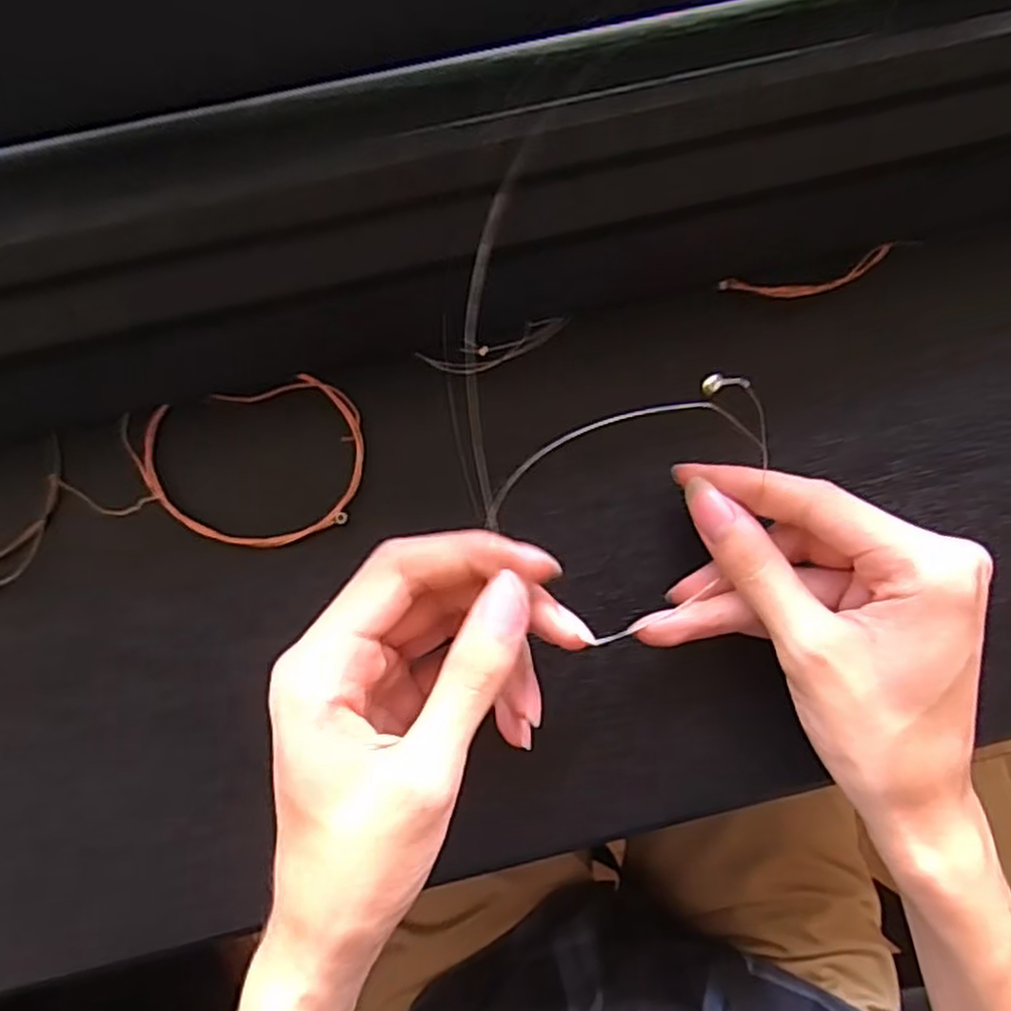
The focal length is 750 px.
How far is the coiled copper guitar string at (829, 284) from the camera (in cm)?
26.7
